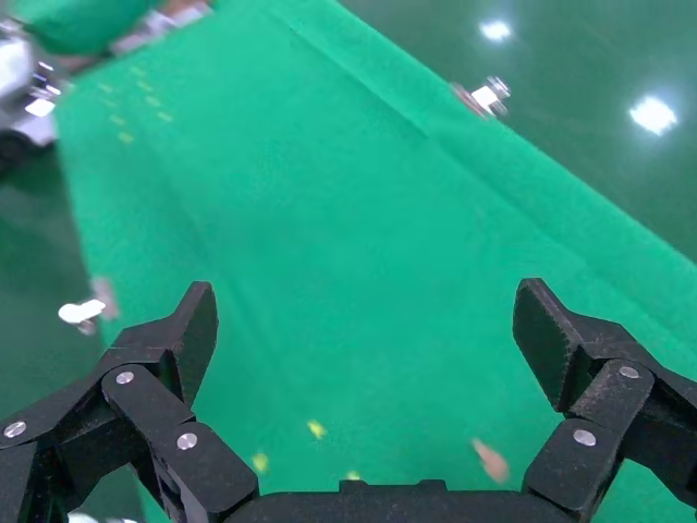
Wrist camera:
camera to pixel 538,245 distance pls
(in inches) 19.2in
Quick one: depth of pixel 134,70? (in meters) 0.884m
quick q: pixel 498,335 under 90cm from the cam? yes
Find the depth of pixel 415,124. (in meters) 0.619m
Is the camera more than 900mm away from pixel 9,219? yes
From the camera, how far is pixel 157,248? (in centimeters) 61.7cm
